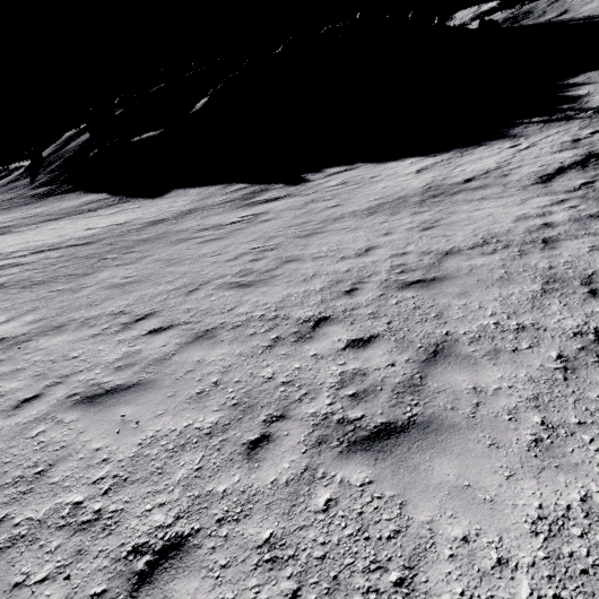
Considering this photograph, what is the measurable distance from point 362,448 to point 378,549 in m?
1.04

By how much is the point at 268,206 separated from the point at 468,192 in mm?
9395

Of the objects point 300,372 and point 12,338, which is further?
point 12,338

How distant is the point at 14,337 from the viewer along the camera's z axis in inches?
327

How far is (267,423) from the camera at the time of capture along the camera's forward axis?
440 centimetres

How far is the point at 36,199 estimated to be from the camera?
42241mm

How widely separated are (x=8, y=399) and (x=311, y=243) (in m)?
8.18

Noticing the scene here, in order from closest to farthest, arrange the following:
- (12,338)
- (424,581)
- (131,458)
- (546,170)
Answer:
1. (424,581)
2. (131,458)
3. (12,338)
4. (546,170)

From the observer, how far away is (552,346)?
482cm

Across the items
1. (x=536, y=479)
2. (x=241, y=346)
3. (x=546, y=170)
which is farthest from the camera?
(x=546, y=170)

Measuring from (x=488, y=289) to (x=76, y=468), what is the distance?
6.84 meters

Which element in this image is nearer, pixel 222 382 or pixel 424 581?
pixel 424 581

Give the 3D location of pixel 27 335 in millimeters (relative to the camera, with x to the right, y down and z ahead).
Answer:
(-6123, 807, 8289)

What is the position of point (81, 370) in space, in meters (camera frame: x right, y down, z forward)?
(-3.78, 1.23, 6.37)

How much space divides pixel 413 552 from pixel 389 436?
47.1 inches

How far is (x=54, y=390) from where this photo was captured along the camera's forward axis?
5.90 metres

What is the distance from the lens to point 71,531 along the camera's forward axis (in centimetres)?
350

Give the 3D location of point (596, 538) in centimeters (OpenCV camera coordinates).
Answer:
(225, 181, 267)

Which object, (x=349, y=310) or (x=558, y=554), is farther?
(x=349, y=310)

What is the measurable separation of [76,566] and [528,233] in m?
10.3

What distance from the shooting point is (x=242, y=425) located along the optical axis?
4432mm

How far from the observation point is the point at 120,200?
3248 centimetres

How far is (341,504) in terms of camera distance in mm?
3275
